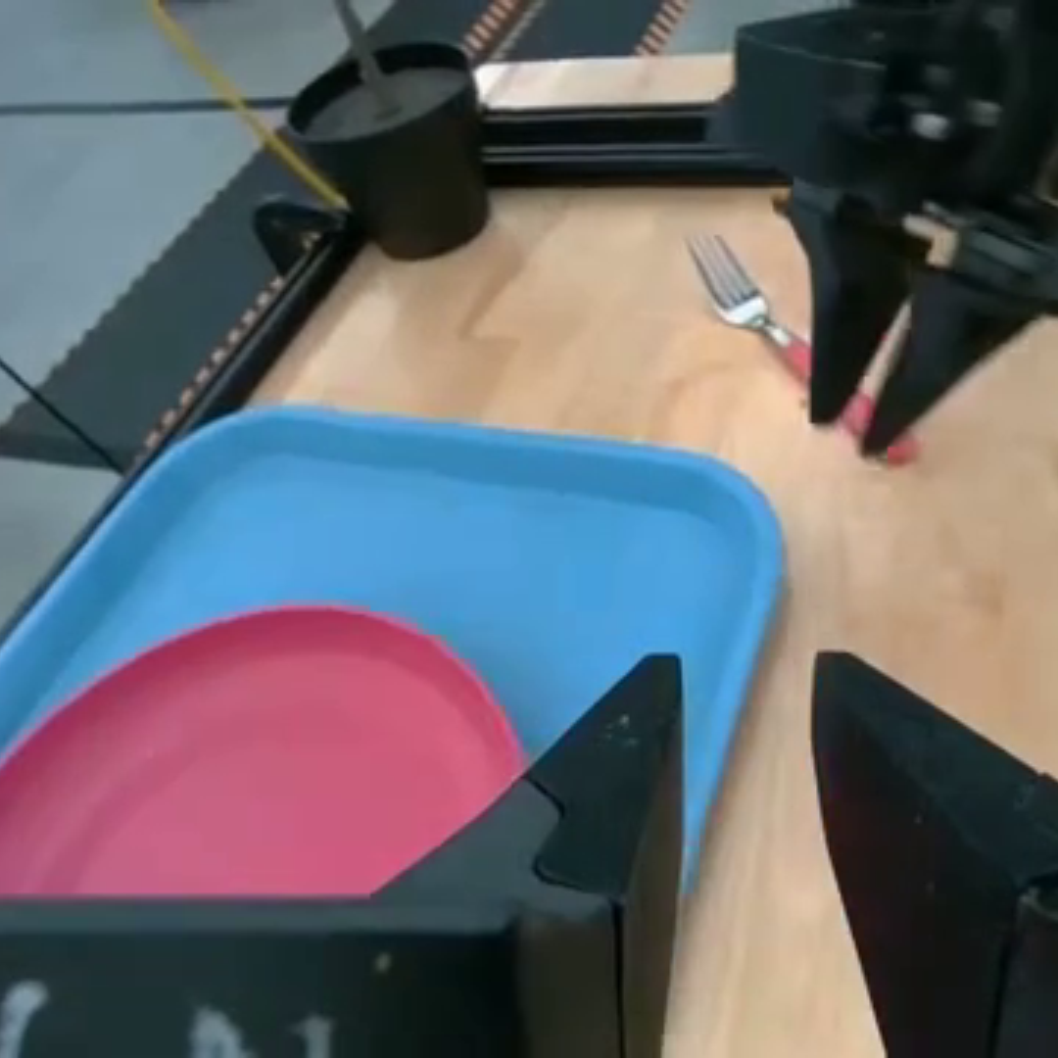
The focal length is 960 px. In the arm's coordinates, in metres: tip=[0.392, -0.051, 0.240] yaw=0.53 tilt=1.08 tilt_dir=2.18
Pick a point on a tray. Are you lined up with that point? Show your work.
Tray: at (577, 553)
Where the gripper would land if lowered straight down: below the image
Gap right in the image ≈ -0.088 m
Gap up in the image ≈ 0.234 m
Image right, in the arm's axes = (cos(yaw), sin(yaw)) = (cos(0.53), sin(0.53)) = (0.863, 0.506)
Image up, in the arm's axes = (-sin(yaw), cos(yaw)) = (-0.506, 0.863)
Move = gap right * image right + gap up * image up = -0.088 * (0.863, 0.506) + 0.234 * (-0.506, 0.863) = (-0.194, 0.157) m
New position = tip + move = (0.392, -0.051) + (-0.194, 0.157) = (0.198, 0.106) m
Distance to move = sqrt((-0.194)^2 + 0.157^2) = 0.250 m
Lined up (within 0.02 m)? 0.250 >= 0.02, so no
